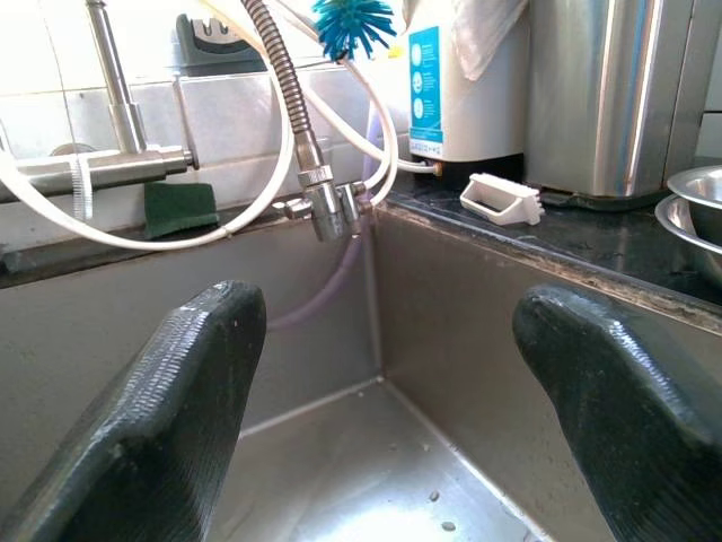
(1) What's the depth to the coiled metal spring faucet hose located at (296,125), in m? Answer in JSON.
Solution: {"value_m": 0.30}
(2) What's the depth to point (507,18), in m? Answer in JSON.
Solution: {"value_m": 0.37}
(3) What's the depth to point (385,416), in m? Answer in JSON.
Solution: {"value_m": 0.48}
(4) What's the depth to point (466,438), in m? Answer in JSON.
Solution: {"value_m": 0.40}
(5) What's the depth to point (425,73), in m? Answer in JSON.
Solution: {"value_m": 0.42}
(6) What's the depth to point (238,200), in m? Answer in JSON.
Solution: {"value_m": 0.45}
